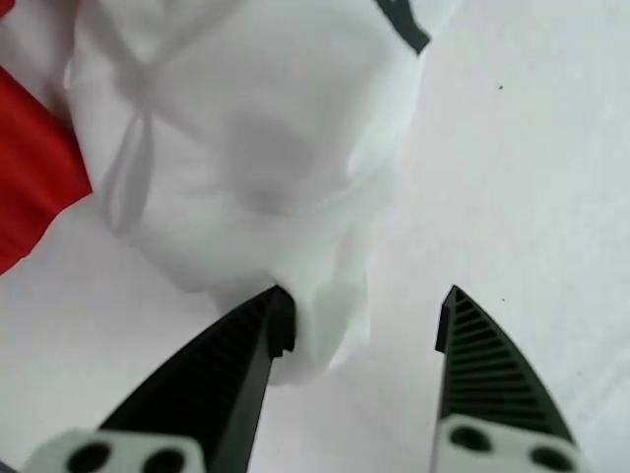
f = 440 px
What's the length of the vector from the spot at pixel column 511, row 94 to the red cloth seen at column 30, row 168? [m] Around 0.152m.
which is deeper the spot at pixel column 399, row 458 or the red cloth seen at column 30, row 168 It would be the spot at pixel column 399, row 458.
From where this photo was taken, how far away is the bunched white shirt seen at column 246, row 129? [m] Depth: 0.104m.
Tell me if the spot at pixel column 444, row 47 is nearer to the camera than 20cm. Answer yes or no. Yes.
